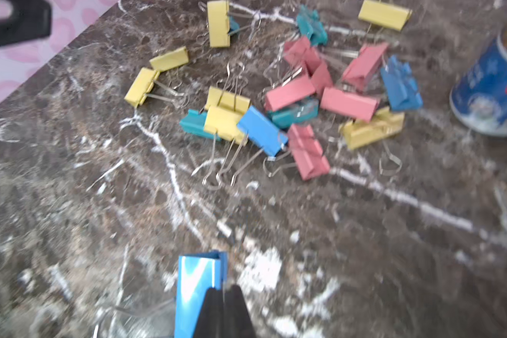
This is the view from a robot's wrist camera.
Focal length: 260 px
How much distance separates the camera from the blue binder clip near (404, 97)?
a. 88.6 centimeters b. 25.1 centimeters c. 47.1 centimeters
b.
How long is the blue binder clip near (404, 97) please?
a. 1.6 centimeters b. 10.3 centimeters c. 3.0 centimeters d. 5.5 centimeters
d.
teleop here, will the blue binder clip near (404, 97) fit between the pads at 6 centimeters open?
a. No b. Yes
b.
